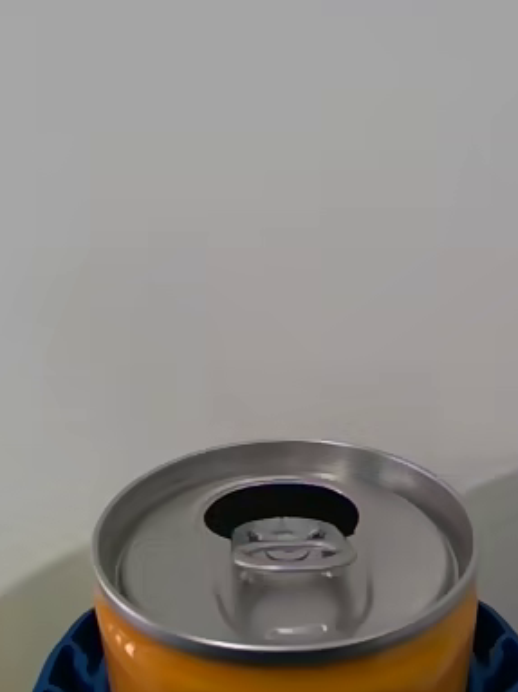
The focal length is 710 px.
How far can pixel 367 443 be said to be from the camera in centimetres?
39.9

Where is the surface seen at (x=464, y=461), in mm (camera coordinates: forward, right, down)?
(384, 113, 64)

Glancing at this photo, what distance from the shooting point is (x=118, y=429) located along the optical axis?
43.4 cm

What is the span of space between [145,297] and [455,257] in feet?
0.566

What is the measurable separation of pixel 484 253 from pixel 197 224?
0.152m

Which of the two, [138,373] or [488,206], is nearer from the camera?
[488,206]

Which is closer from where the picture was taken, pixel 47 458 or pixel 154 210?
pixel 154 210

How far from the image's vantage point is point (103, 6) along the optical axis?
37.2 centimetres

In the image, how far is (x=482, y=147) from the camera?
341 millimetres

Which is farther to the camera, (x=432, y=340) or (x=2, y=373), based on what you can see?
(x=2, y=373)

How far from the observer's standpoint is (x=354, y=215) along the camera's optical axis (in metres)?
0.367

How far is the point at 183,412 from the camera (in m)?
0.422

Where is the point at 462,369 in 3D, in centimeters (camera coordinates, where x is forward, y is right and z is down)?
(37.2, 10.8, 1.3)

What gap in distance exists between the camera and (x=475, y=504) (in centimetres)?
35.5

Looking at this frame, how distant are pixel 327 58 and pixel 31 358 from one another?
242 millimetres

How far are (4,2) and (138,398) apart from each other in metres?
0.227

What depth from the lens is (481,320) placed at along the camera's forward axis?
36.2cm

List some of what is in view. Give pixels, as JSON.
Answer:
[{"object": "can", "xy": [284, 636]}]
